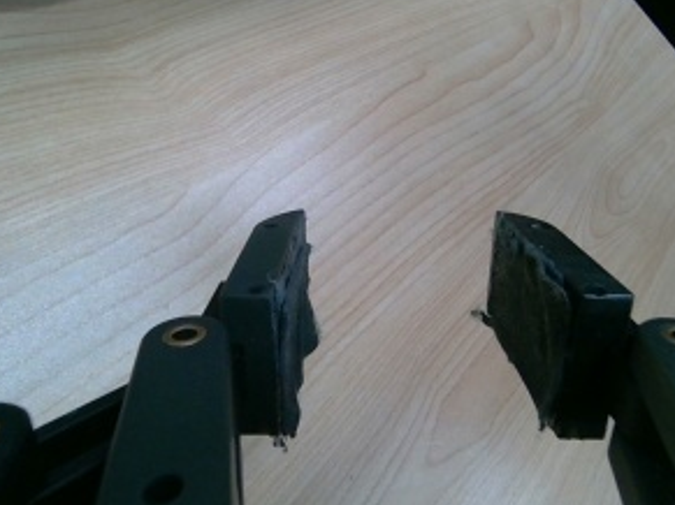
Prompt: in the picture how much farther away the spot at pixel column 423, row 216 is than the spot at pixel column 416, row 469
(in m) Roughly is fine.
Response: 0.05

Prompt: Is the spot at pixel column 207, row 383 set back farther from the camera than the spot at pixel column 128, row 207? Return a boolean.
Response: false

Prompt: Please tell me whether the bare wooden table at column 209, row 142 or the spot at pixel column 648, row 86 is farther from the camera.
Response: spot at pixel column 648, row 86

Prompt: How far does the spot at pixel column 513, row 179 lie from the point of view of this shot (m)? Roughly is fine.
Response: 0.27

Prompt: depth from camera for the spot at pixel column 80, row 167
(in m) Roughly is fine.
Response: 0.17

